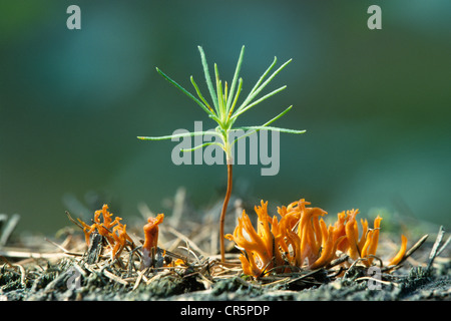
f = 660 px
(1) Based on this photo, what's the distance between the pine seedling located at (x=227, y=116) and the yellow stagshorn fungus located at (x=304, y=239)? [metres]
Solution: 0.039
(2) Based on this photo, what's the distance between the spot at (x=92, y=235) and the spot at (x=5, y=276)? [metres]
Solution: 0.028
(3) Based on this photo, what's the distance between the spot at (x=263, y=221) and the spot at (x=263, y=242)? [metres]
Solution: 0.006
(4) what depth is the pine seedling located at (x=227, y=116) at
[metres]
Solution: 0.178
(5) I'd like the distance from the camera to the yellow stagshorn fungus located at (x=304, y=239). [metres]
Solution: 0.178
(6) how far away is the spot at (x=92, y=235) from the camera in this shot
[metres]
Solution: 0.179
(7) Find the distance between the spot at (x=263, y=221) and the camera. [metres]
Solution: 0.174
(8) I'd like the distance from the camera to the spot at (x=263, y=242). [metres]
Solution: 0.176
